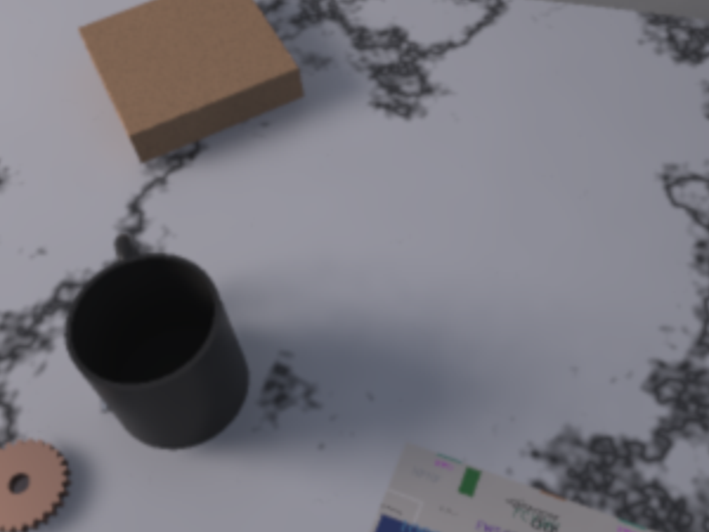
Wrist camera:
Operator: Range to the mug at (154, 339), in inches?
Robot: 19.8 in
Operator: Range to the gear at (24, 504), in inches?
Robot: 17.6 in
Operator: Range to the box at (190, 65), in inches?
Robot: 23.3 in
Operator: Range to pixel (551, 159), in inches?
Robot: 22.0 in
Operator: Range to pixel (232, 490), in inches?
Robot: 17.8 in
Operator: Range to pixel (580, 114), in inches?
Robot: 22.8 in
